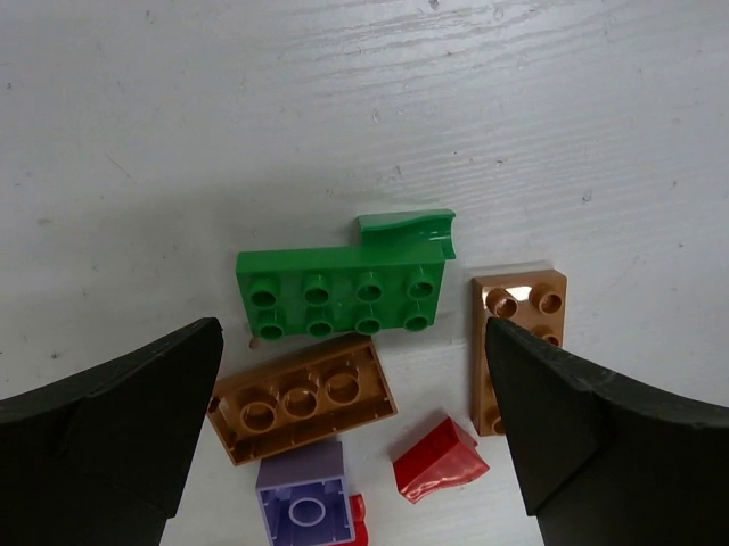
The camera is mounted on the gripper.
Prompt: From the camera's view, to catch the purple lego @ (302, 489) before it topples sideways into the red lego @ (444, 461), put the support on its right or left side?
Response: right

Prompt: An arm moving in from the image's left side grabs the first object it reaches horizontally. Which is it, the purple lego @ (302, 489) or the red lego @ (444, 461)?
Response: the purple lego

